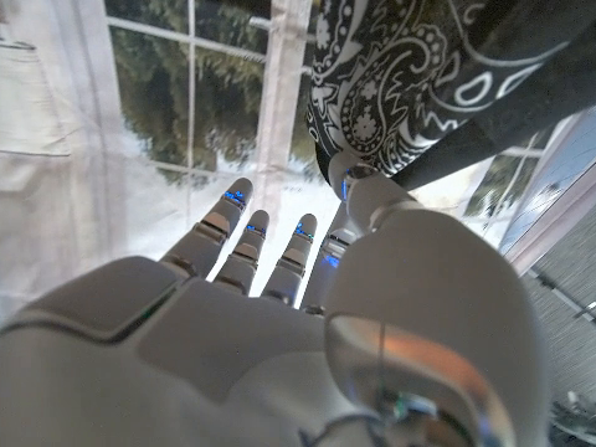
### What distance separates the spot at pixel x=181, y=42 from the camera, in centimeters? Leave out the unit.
29.5

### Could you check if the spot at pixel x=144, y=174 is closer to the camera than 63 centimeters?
yes

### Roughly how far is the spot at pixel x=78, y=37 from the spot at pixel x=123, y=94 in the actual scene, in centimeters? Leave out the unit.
5.4

